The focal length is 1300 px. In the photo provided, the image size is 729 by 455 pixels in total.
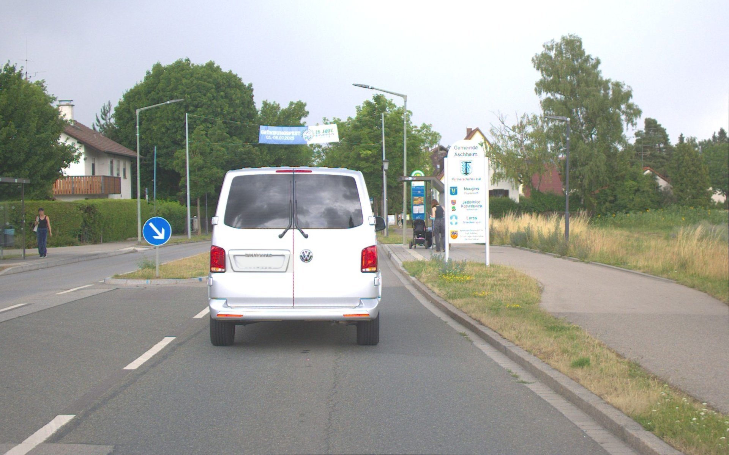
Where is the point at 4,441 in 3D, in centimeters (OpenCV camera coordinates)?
(-231, 140, 840)

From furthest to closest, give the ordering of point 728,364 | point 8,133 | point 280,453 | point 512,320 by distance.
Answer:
point 8,133, point 512,320, point 728,364, point 280,453

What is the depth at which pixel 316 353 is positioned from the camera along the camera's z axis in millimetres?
13609

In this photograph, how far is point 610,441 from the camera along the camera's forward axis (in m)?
8.66

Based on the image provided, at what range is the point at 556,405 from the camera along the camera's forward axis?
404 inches

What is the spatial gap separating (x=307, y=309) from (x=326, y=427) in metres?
4.26

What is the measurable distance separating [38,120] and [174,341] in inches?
1167

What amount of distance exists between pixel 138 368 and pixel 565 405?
169 inches

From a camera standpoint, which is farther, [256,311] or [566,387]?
[256,311]

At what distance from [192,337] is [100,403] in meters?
5.26

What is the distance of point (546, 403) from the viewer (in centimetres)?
1029

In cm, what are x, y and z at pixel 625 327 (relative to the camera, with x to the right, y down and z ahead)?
(331, 131, 1637)

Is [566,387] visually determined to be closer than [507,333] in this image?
Yes

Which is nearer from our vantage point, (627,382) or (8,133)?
(627,382)

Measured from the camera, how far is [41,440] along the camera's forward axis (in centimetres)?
842

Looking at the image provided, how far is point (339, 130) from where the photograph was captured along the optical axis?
7247 centimetres

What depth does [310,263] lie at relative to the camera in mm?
13313

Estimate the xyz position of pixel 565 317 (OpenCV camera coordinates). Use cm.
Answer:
(275, 128, 1761)

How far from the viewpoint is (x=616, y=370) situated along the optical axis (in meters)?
11.4

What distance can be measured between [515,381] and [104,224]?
50301mm

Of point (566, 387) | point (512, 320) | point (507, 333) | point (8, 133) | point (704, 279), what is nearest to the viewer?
point (566, 387)

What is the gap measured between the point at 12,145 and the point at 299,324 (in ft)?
100

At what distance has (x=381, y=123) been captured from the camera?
7633 cm
